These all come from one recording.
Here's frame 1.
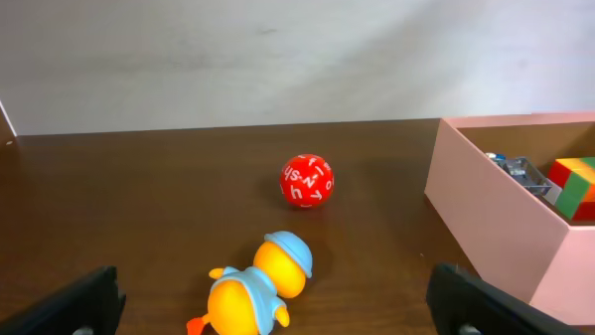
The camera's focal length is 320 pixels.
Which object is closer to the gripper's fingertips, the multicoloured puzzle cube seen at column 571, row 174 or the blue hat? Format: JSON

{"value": "blue hat"}

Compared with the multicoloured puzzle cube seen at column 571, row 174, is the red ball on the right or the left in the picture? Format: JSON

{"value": "left"}

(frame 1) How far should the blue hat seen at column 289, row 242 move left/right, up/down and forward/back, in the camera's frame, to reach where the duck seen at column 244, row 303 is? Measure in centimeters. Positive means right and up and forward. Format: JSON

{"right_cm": -3.5, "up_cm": -3.5, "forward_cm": -4.8}

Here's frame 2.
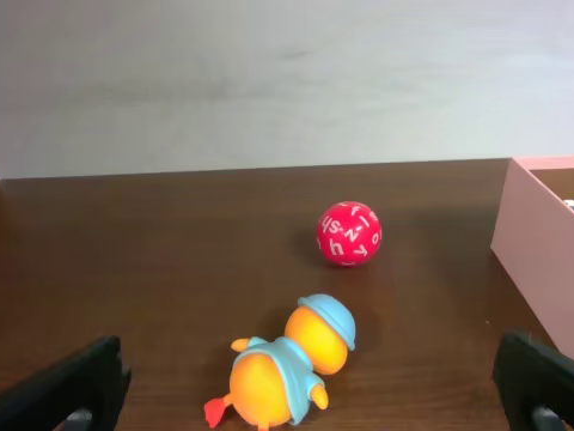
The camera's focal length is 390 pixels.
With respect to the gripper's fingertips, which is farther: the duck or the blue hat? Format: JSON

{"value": "blue hat"}

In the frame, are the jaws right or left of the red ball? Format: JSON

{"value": "left"}

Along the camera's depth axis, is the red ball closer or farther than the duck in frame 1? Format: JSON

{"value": "farther"}

